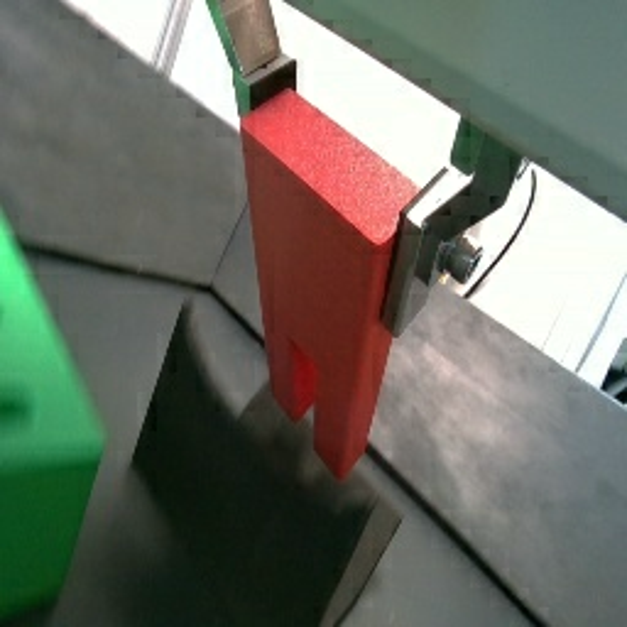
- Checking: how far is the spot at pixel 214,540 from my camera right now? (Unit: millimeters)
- 178 millimeters
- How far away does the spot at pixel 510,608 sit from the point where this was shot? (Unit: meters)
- 0.298 meters
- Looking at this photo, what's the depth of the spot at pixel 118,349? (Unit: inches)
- 11.4 inches
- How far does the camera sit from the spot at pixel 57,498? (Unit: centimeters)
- 12.5 centimeters
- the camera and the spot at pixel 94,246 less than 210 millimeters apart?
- No
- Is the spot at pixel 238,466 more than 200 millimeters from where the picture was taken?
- No
